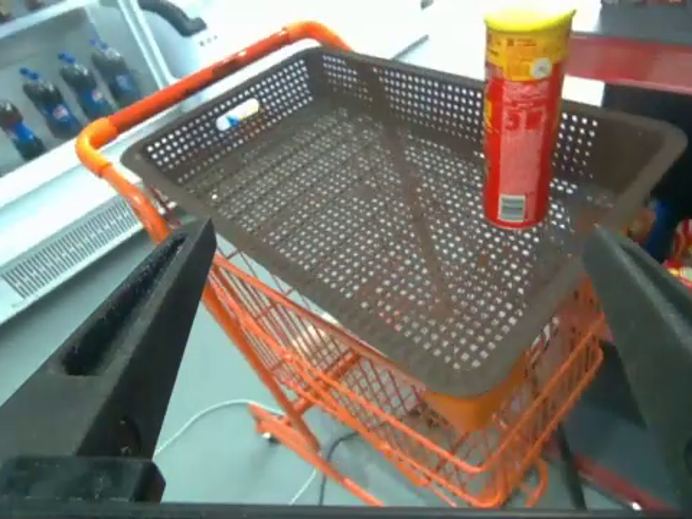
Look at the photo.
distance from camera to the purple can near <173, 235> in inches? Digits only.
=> Not visible
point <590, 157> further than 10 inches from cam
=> Yes
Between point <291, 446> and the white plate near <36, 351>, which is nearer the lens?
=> Not in the image
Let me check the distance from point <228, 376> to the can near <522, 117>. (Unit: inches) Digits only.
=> 43.7
